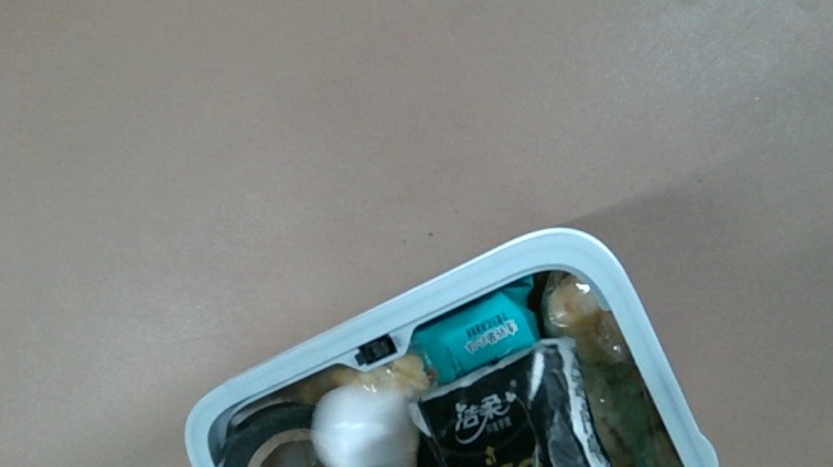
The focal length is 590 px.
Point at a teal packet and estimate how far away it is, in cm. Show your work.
Position in the image: (497, 326)
Edge pixels: (423, 360), (531, 310)
Apparent size = √((531 − 423)² + (360 − 310)²) = 119 px
True size ≈ 4.1 cm
Distance from the camera = focal length × true size ÷ apparent size = 590 × 4.1 ÷ 119 = 20.3 cm
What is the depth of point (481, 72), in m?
0.270
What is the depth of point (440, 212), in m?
0.283
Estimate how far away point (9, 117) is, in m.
0.322
